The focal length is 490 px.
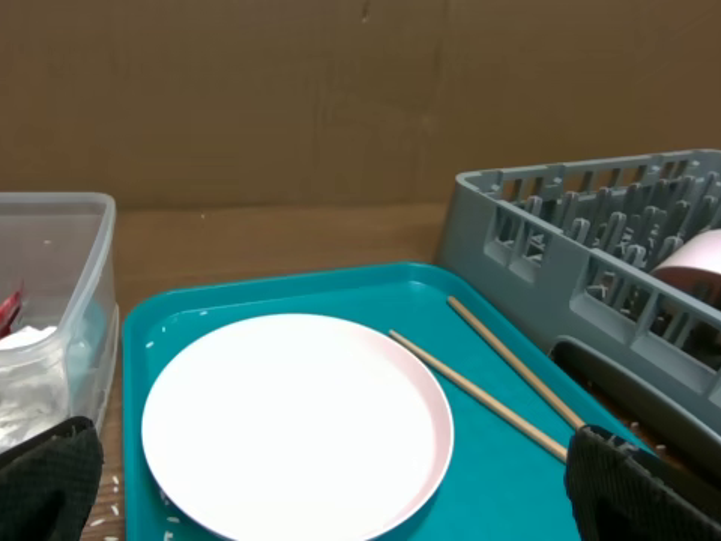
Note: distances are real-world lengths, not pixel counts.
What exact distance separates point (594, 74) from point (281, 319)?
56.0cm

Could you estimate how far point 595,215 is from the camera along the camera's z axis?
1.934 ft

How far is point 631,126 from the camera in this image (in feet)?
2.368

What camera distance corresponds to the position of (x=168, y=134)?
54.1cm

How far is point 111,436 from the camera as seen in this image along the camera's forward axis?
0.290 meters

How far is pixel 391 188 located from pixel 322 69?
7.06 inches

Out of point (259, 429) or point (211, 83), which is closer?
point (259, 429)

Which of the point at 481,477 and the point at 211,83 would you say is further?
the point at 211,83

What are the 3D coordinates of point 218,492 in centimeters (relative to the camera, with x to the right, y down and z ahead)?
(-7.7, 12.0, 26.0)

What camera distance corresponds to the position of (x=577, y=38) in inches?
24.76

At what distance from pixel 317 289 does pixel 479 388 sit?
0.167 metres

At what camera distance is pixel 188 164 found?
564mm

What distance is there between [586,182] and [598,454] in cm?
56.2

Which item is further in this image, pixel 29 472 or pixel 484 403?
pixel 484 403

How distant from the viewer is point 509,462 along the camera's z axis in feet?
1.010

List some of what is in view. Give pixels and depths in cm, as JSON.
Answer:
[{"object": "plate", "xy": [298, 424], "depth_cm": 30.9}]

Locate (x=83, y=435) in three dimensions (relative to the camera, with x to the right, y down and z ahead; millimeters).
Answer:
(-51, 30, 87)

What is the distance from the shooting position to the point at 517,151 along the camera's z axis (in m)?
0.687
